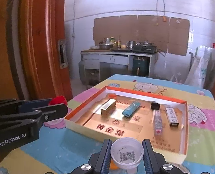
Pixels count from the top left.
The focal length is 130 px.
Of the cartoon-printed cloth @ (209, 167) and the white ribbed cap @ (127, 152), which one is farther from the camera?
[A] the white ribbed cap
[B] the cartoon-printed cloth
B
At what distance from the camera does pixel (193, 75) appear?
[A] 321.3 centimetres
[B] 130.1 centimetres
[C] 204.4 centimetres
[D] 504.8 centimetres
B
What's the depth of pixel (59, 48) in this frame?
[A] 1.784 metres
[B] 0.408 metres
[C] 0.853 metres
B
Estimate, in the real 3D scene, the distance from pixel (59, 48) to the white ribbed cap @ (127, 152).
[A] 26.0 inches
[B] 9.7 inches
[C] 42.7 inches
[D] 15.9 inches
D
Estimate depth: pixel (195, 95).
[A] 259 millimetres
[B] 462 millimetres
B
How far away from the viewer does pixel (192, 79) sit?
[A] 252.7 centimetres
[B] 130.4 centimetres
B
